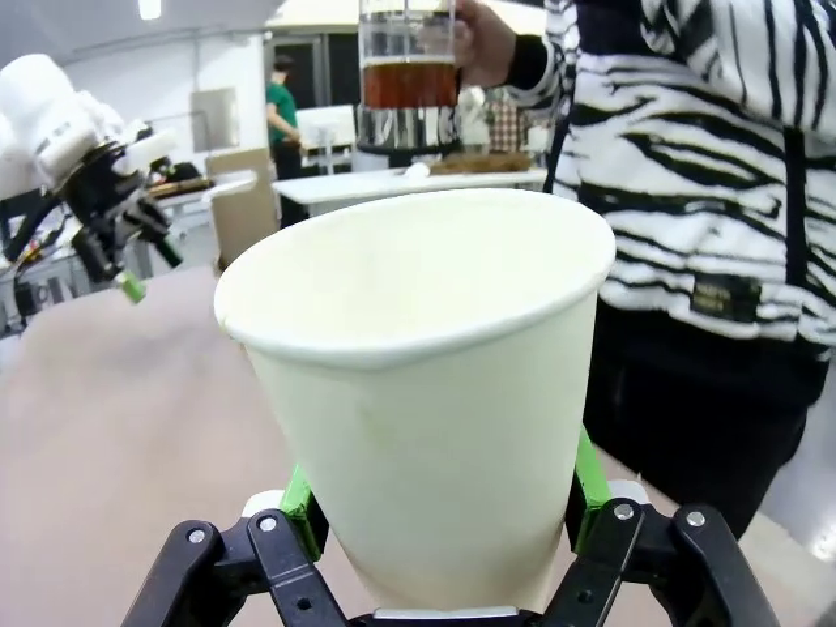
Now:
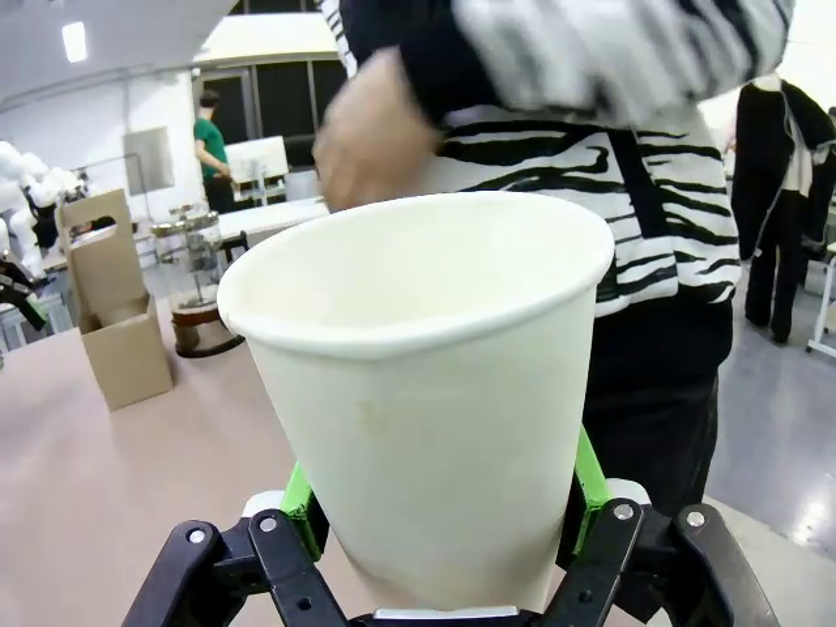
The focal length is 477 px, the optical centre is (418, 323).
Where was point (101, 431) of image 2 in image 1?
[233, 363]
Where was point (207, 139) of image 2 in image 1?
[279, 102]
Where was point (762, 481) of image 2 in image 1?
[786, 488]
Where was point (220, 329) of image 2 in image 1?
hidden
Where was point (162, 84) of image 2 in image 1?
[233, 45]
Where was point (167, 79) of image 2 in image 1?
[239, 40]
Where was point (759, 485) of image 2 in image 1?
[784, 491]
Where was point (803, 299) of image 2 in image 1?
out of view
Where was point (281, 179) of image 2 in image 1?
[348, 148]
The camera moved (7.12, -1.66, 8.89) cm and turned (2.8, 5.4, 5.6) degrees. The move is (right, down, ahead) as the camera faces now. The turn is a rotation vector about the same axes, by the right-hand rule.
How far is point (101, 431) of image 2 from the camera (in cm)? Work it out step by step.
Same point in image 1: (233, 363)
Lens distortion: too large to triangulate
Depth by eye ≈ 39.8 cm
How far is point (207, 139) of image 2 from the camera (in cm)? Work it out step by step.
Same point in image 1: (279, 102)
Lens distortion: too large to triangulate
Depth by eye ≈ 366.8 cm
